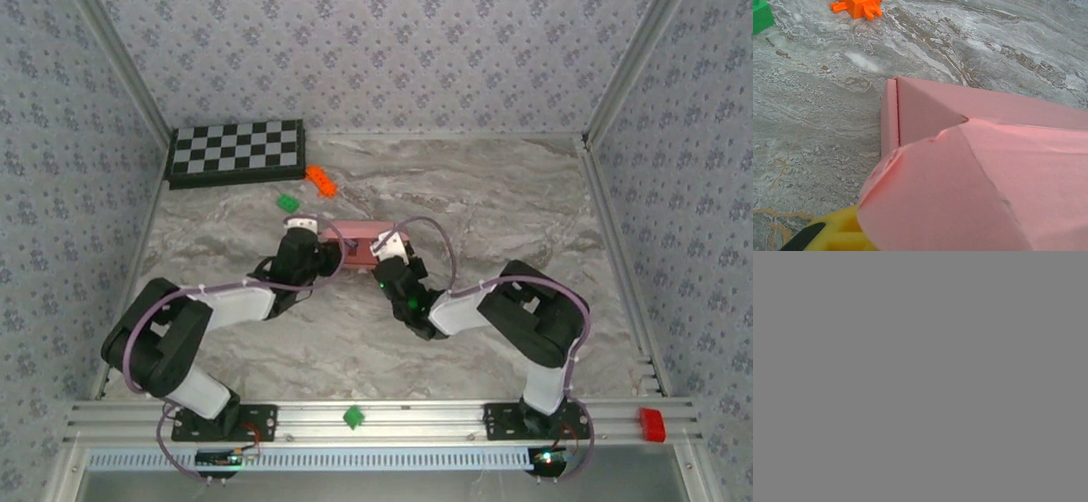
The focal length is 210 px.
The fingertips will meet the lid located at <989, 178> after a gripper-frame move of 1.5 cm to the right, 3.9 cm up and 2.9 cm back.
